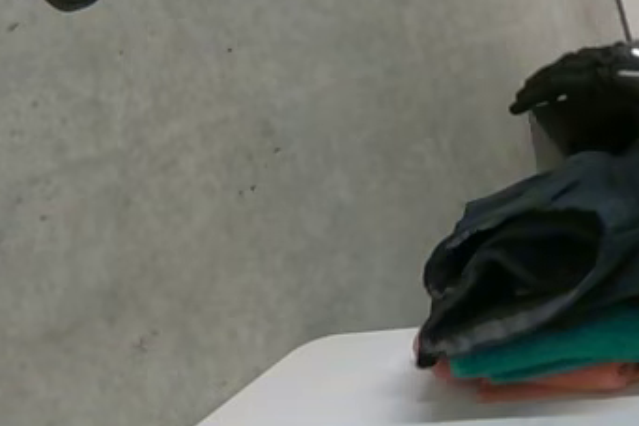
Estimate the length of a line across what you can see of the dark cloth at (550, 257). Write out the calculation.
Physical size ≈ 11.2 cm
Edge pixels: (528, 179), (568, 321)
Size in the image = √((568 - 528)² + (321 - 179)²) = 148 px
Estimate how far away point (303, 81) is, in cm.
105.2
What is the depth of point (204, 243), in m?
0.843
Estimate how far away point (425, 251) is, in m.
1.236
